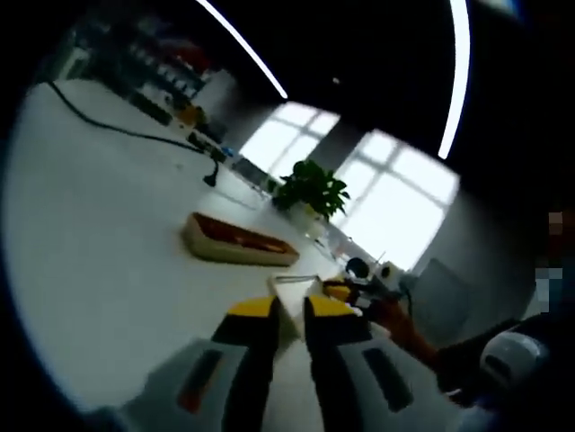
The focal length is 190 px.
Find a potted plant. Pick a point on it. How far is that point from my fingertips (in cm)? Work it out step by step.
Where the fingertips would meet: pixel (289, 287), depth ≈ 12.4 cm
Potted plant: pixel (312, 195), depth ≈ 101.9 cm
Ahead = object depth - fingertip depth = 101.9 - 12.4 = 89.5 cm
Right of the fingertips ≈ 10.7 cm
Down from the fingertips ≈ -15.1 cm
Distance = sqrt(ahead^2 + right^2 + down^2) = sqrt(89.5^2 + 10.7^2 + (-15.1)^2) = 91.4 cm
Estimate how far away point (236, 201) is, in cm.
50.5
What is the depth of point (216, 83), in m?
3.642
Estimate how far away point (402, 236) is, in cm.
218.8
